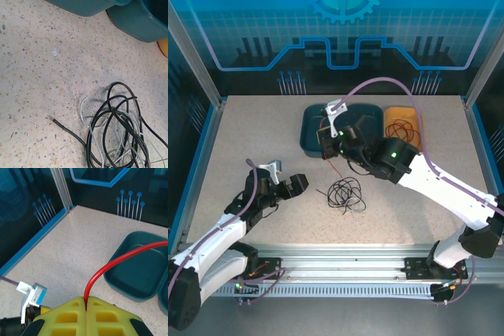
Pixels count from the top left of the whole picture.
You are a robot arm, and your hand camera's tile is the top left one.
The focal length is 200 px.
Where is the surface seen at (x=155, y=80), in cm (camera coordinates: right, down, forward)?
(13.6, -0.7, 38.7)

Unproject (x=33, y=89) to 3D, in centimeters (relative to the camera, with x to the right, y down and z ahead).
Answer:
(-5.3, 0.6, 20.4)

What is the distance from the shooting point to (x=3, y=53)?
0.189m

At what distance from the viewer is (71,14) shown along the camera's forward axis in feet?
0.876

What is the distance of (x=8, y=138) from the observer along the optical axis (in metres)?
0.176

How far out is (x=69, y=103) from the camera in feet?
0.764

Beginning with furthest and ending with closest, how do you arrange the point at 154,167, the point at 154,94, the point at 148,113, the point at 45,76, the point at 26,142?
1. the point at 154,94
2. the point at 148,113
3. the point at 154,167
4. the point at 45,76
5. the point at 26,142

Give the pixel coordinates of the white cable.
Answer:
(167, 160)

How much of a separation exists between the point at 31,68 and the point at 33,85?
0.019 m

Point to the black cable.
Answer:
[115, 142]

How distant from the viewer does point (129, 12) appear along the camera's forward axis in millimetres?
294

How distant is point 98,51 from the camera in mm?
290

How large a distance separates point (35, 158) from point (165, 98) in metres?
0.301

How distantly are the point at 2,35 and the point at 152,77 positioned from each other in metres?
0.287

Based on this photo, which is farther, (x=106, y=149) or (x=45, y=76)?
(x=106, y=149)

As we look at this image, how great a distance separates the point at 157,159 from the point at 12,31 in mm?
296

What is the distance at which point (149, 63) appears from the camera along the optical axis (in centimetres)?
38.8

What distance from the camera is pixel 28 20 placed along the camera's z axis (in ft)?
0.713
